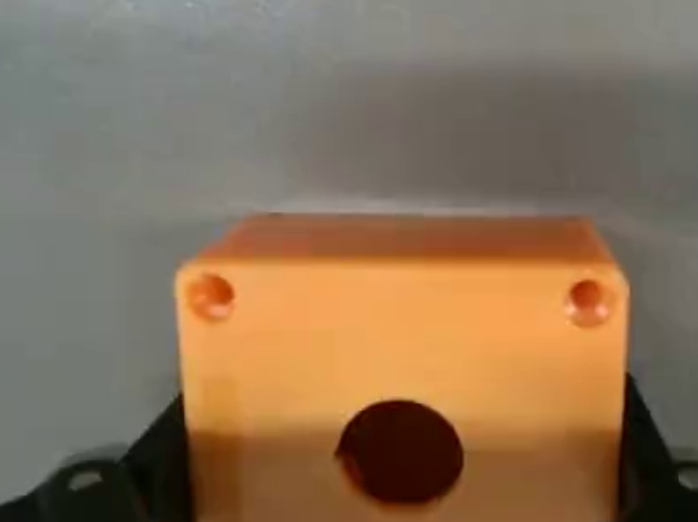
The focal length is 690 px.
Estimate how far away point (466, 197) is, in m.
0.144
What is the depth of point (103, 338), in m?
0.151
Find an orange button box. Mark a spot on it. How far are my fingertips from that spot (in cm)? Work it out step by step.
Where the fingertips would meet: at (418, 388), depth ≈ 15.6 cm
Orange button box: at (486, 349), depth ≈ 11.3 cm
Forward = object depth − fingertip depth = 11.3 − 15.6 = -4.3 cm
Right of the fingertips ≈ 1.3 cm
Down from the fingertips ≈ -2.0 cm
Straight-line distance = √(forward² + right² + down²) = √((-4.3)² + 1.3² + (-2.0)²) = 4.9 cm
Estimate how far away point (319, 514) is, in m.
0.117
